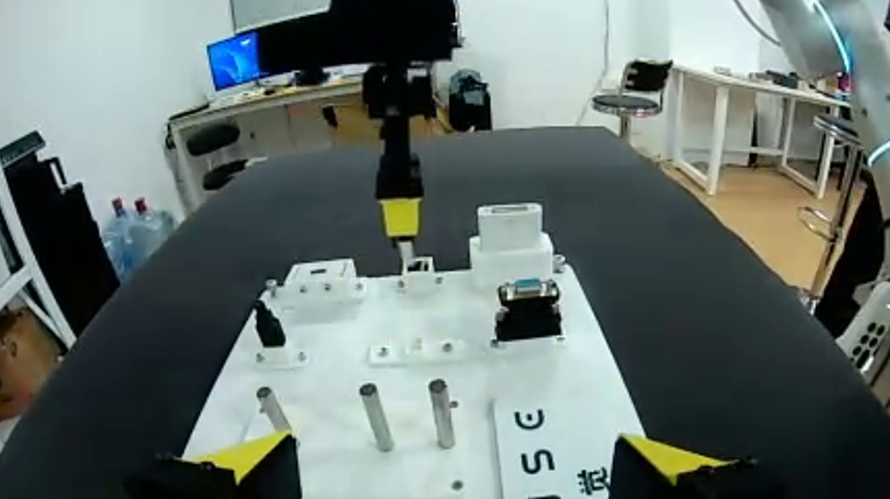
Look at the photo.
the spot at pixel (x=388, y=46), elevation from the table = 0.18 m
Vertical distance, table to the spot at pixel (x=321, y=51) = 0.18 m
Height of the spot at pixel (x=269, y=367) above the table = 0.00 m
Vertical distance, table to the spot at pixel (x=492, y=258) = 0.03 m
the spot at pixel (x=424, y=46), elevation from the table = 0.18 m
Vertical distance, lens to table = 0.18 m
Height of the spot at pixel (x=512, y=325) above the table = 0.02 m
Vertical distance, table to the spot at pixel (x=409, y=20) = 0.19 m
